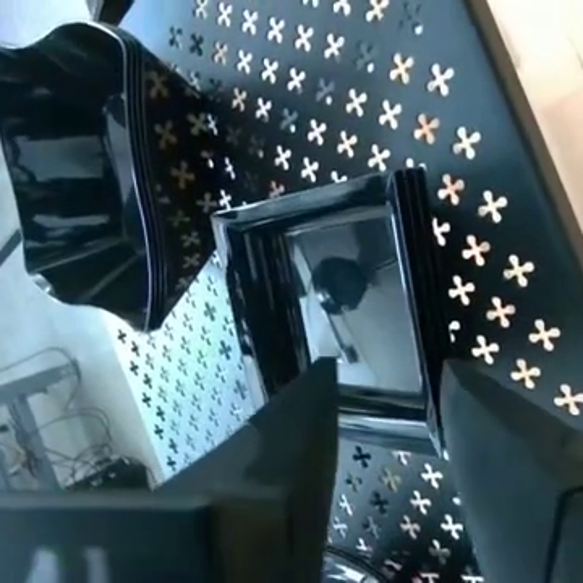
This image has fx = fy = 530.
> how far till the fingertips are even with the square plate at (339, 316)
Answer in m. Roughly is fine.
Roughly 0.03 meters
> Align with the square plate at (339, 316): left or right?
Left
